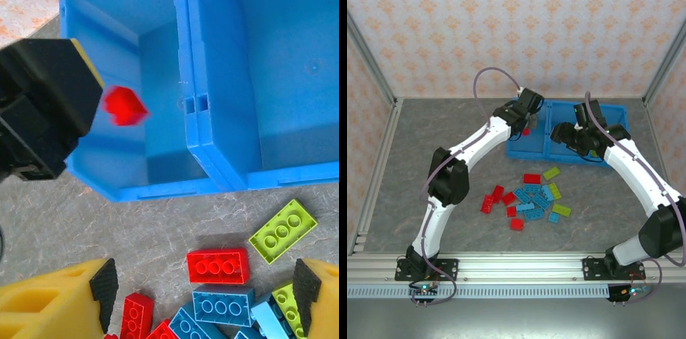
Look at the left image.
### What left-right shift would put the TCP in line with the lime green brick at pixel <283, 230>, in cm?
Right by 7.9 cm

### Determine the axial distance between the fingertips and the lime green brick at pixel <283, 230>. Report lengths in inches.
5.9 in

